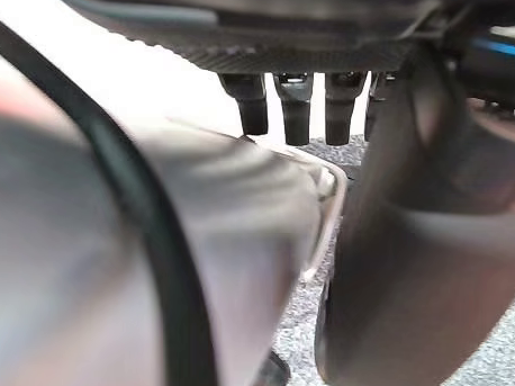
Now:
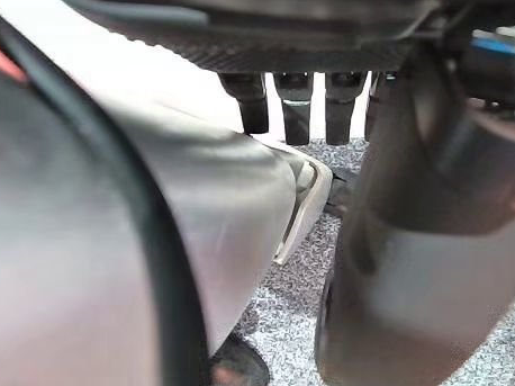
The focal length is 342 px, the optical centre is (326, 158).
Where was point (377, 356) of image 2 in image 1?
on the gripper
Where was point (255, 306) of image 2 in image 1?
hidden
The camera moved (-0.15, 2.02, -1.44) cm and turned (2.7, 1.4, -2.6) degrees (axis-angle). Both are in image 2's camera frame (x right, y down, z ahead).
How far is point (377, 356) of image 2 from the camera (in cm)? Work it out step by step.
Match in image 1: it moves with the camera, so can't triangulate
Depth by eye ~ 9.0 cm
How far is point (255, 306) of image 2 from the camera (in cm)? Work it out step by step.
Match in image 1: hidden, so can't triangulate
Depth by eye ~ 52.6 cm
